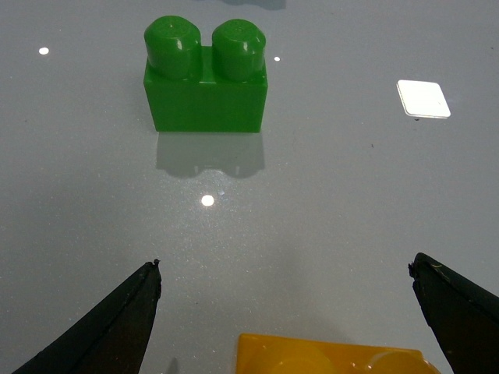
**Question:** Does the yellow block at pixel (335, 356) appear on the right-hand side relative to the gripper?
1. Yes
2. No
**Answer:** 1.

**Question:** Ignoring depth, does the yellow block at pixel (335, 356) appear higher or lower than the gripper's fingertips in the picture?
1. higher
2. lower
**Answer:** 2.

